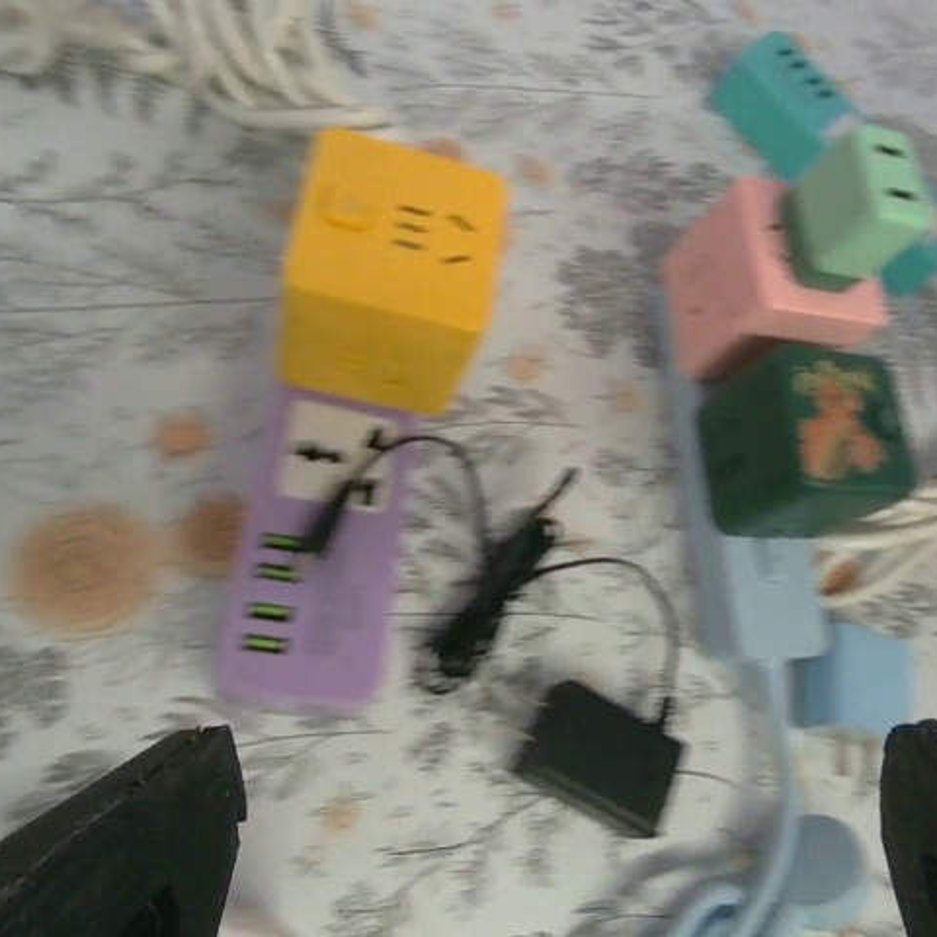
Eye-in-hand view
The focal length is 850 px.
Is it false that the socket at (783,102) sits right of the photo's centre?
no
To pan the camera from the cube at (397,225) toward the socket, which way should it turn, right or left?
right
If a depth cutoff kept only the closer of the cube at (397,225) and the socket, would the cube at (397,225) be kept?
yes
